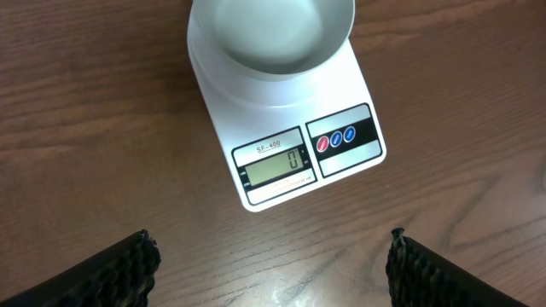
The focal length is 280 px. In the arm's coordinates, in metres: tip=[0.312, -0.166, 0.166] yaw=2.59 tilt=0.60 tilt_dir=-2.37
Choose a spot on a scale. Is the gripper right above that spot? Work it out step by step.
Scale: pixel (296, 124)
Where the gripper would land: (244, 211)
Error right in the image ≈ 0.045 m
Error up in the image ≈ 0.081 m
Image right, in the arm's axes = (cos(yaw), sin(yaw)) = (cos(2.59), sin(2.59)) = (-0.852, 0.524)
Image up, in the arm's axes = (-sin(yaw), cos(yaw)) = (-0.524, -0.852)
Move = error right * image right + error up * image up = 0.045 * (-0.852, 0.524) + 0.081 * (-0.524, -0.852) = (-0.081, -0.045) m
Goal = tip + move = (0.312, -0.166) + (-0.081, -0.045) = (0.231, -0.211) m
Length of the move = sqrt((-0.081)^2 + (-0.045)^2) = 0.093 m
Lined up (within 0.02 m)? 0.093 >= 0.02, so no
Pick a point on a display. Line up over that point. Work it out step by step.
Display: pixel (283, 163)
Where the gripper would land: (244, 211)
Error right in the image ≈ 0.034 m
Error up in the image ≈ 0.046 m
Image right, in the arm's axes = (cos(yaw), sin(yaw)) = (cos(2.59), sin(2.59)) = (-0.852, 0.524)
Image up, in the arm's axes = (-sin(yaw), cos(yaw)) = (-0.524, -0.852)
Move = error right * image right + error up * image up = 0.034 * (-0.852, 0.524) + 0.046 * (-0.524, -0.852) = (-0.053, -0.021) m
Goal = tip + move = (0.312, -0.166) + (-0.053, -0.021) = (0.259, -0.187) m
Length of the move = sqrt((-0.053)^2 + (-0.021)^2) = 0.057 m
Lined up before the move (within 0.02 m)? 0.057 >= 0.02, so no
